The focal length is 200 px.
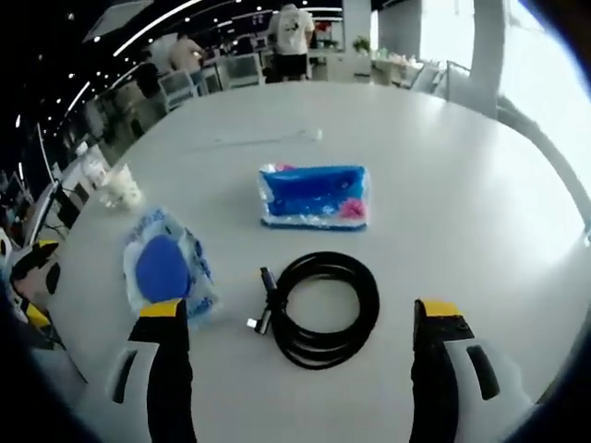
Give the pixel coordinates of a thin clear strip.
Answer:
(259,140)

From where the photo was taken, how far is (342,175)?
0.23 m

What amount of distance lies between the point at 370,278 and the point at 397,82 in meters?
2.64

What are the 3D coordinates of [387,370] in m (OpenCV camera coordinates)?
(0.078, 0.137, 0.122)

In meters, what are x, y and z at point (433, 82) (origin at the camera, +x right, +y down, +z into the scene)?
(1.224, -1.239, 1.147)

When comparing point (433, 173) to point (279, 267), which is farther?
point (433, 173)

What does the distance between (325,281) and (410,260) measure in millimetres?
99

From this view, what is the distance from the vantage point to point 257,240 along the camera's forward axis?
224 millimetres

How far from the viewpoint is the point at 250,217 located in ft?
0.81

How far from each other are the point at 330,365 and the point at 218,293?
133mm

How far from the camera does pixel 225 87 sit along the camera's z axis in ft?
9.11

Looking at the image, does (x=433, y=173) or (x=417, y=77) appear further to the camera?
(x=417, y=77)

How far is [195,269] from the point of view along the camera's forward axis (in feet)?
0.64

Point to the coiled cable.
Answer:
(323, 308)

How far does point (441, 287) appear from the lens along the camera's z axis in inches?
6.43

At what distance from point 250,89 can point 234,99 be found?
0.422 ft

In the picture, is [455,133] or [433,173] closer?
[433,173]

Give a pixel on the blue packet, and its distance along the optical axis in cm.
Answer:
[166, 266], 19.4 cm

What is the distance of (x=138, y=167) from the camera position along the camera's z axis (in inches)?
15.59

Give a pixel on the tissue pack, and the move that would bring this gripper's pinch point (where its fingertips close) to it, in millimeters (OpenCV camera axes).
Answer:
[314, 196], offset (7, -83, 119)

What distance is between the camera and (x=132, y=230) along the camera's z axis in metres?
0.23
